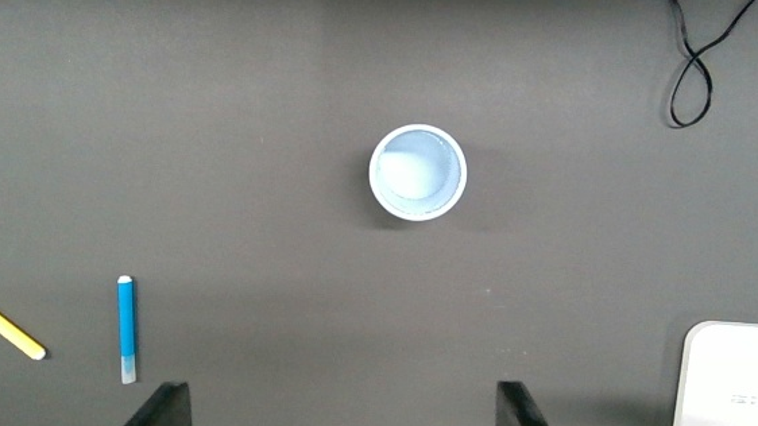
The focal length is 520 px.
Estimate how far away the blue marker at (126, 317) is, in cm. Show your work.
Real size ≈ 13.5 cm
Endpoints: (125, 275), (129, 382)
Size in pixels = √((129 - 125)² + (382 - 275)²) = 107 px
Depth = focal length · real size / size in pixels = 520 · 13.5 / 107 = 65.6 cm
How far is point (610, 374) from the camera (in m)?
0.602
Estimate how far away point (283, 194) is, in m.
0.598
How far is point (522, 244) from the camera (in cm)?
58.9
